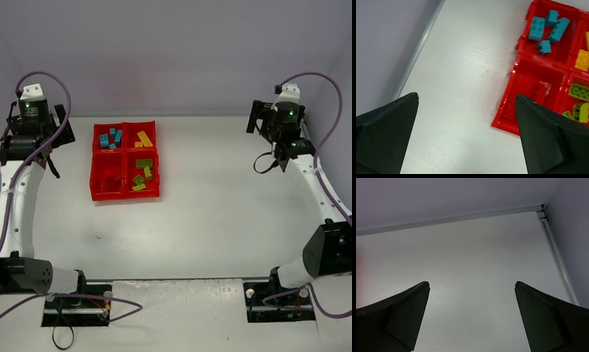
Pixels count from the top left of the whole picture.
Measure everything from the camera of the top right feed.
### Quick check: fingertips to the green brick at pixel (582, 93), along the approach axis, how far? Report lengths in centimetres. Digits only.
15.6

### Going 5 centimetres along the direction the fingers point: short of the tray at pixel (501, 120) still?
yes

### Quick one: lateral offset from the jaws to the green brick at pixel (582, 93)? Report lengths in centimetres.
right by 28.1

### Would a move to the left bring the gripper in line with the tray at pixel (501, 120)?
no

